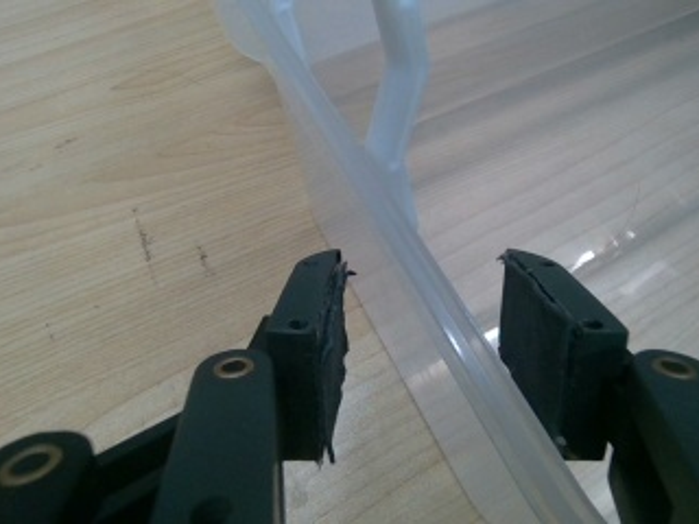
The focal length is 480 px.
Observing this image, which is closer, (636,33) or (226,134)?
(226,134)

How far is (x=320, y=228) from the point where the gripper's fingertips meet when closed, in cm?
10.0

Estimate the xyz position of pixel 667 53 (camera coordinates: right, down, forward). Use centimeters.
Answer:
(17.2, -11.3, 24.6)

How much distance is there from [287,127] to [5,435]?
16.7 cm

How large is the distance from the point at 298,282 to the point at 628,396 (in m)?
0.058

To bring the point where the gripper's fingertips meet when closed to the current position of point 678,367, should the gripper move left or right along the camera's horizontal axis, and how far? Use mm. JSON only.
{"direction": "right", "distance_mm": 38}

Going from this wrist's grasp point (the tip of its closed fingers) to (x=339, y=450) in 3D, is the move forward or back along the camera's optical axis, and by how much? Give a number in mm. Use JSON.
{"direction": "forward", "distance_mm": 56}

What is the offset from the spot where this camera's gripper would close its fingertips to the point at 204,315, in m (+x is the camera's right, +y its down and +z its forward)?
(-0.067, 0.026, 0.082)

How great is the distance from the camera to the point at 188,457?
0.055 metres

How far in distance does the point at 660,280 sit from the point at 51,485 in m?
0.207

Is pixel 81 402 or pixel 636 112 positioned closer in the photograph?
pixel 81 402

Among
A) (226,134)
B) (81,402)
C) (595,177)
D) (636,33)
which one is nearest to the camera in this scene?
(81,402)

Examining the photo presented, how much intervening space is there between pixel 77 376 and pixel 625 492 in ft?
0.598

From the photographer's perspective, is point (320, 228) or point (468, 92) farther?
point (468, 92)

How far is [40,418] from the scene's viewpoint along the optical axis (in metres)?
0.175

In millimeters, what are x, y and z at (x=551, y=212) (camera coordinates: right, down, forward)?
(89, -22, 203)

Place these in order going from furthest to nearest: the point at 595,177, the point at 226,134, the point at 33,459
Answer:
the point at 226,134, the point at 595,177, the point at 33,459

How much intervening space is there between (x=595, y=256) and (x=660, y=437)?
151 mm

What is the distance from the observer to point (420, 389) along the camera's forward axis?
0.167m

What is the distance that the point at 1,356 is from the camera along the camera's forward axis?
18.6 cm

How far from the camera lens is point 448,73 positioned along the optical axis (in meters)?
0.246

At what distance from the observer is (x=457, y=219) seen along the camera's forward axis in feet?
0.670

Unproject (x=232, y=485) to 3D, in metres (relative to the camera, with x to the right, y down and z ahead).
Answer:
(-0.012, 0.024, 0.051)

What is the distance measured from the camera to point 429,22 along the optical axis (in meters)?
0.266

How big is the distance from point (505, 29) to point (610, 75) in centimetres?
6.2

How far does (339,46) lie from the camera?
0.845ft

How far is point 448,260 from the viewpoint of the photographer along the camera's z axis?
19.5 cm
